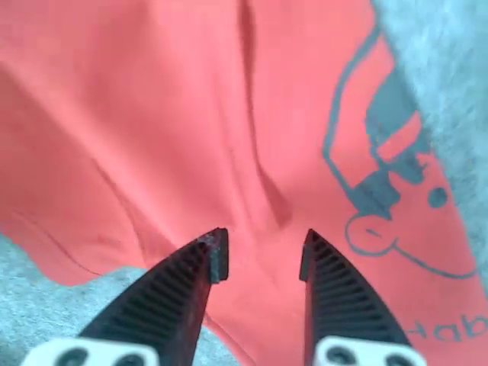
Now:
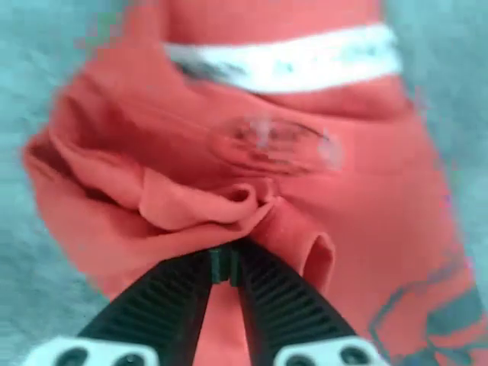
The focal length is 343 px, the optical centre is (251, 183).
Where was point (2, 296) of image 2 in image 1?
out of view
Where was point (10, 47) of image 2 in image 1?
out of view
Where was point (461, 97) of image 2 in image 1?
out of view
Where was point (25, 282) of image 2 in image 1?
out of view
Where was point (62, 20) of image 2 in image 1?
out of view
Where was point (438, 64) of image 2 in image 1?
out of view
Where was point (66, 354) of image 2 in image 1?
on the gripper
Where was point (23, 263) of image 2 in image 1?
out of view
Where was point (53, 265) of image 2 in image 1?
out of view
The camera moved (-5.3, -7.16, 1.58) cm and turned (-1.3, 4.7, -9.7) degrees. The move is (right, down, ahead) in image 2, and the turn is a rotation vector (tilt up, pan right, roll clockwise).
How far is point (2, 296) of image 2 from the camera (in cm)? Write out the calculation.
Match in image 1: out of view, so can't triangulate
Estimated depth ~ 14.5 cm
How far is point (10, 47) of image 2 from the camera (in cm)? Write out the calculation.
Match in image 1: out of view, so can't triangulate
Estimated depth ~ 9.8 cm
